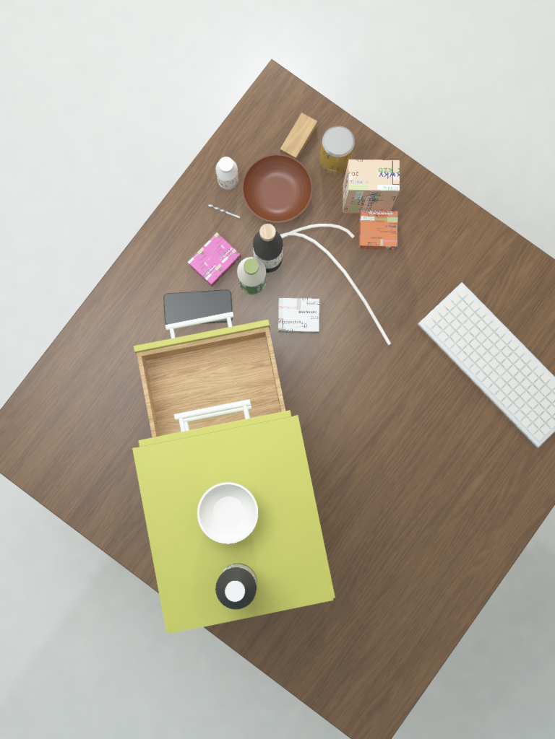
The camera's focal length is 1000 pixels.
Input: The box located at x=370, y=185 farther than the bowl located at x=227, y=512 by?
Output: 30 centimeters
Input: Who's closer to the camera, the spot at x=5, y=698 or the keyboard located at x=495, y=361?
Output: the keyboard located at x=495, y=361
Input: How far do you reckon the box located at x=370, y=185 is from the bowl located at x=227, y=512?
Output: 73 centimeters
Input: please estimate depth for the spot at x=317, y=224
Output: 213 centimeters
